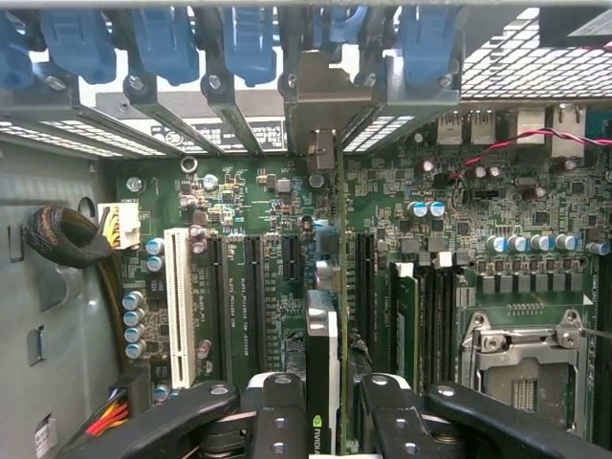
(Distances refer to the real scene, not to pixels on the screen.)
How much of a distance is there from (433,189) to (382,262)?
0.050 m

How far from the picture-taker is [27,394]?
0.479ft

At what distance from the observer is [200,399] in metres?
0.094

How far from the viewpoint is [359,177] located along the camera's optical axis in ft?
0.687

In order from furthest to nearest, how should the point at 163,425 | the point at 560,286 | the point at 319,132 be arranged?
the point at 560,286 > the point at 319,132 > the point at 163,425

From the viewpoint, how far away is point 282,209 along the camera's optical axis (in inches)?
8.24

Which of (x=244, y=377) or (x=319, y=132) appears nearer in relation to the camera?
(x=319, y=132)

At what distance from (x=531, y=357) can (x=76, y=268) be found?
0.795 ft

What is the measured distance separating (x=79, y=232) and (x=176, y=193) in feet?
0.185

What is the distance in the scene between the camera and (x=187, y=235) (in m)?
0.204

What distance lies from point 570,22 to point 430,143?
0.433 ft

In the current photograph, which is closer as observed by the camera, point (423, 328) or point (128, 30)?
point (128, 30)

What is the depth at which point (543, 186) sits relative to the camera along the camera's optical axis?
21.3 centimetres

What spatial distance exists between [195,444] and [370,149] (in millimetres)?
149

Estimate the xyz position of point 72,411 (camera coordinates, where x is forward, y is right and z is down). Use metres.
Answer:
(0.173, -0.108, 0.083)

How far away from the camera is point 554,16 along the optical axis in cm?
7.6

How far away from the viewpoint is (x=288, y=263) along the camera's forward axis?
20.8cm

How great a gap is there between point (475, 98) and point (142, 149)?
157mm

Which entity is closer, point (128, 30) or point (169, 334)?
point (128, 30)

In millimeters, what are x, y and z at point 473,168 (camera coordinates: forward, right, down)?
(202, 91, -35)

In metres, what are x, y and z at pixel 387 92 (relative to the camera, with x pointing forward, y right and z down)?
(0.100, 0.022, -0.038)

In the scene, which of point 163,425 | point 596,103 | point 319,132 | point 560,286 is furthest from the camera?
point 560,286

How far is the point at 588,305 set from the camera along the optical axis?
8.64 inches
